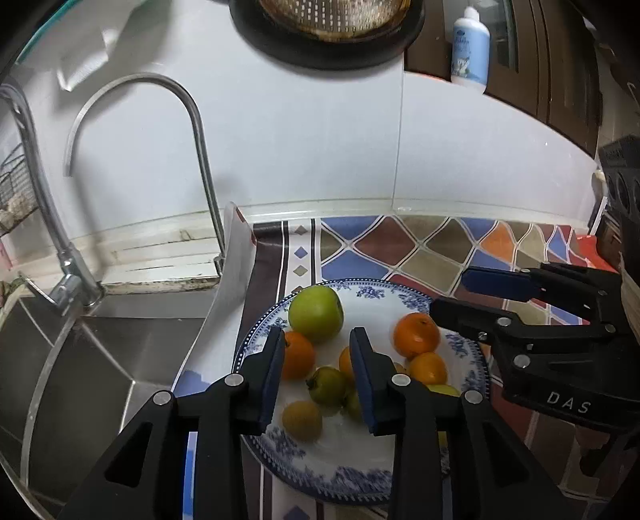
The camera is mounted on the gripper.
Input: When you look at this picture and think about how far things are from the camera, which would you say is nearer, the spot at (x=251, y=96) or the spot at (x=488, y=222)?
Output: the spot at (x=251, y=96)
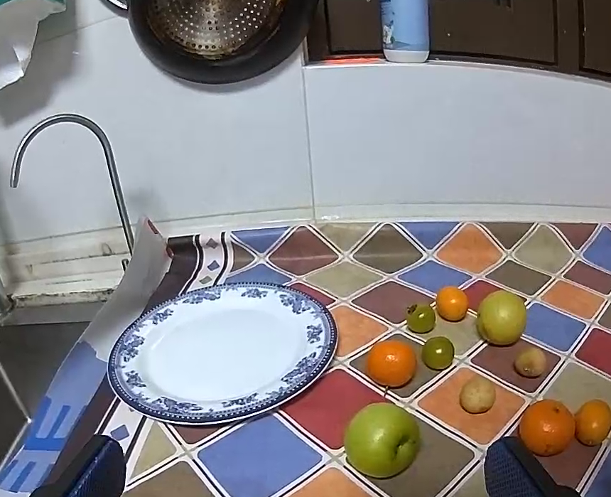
Input: When you look at this picture and think about how far things are from the camera, which would you say is nearer, the spot at (x=277, y=222) or the spot at (x=154, y=43)?
Output: the spot at (x=154, y=43)
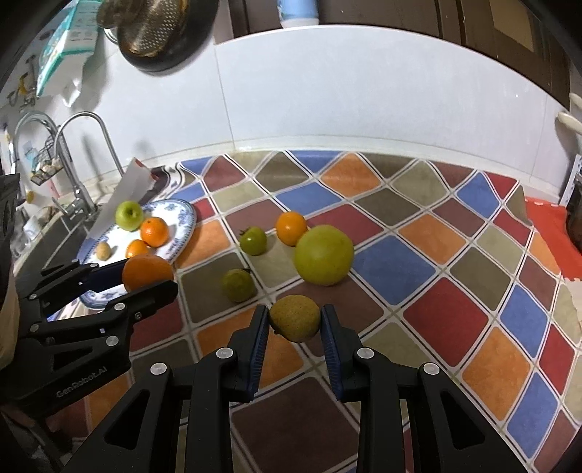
Input: When you look at this picture and think about how far things are from the camera, which would you say is nearer, the spot at (x=130, y=224) or the spot at (x=462, y=332)?
Output: the spot at (x=462, y=332)
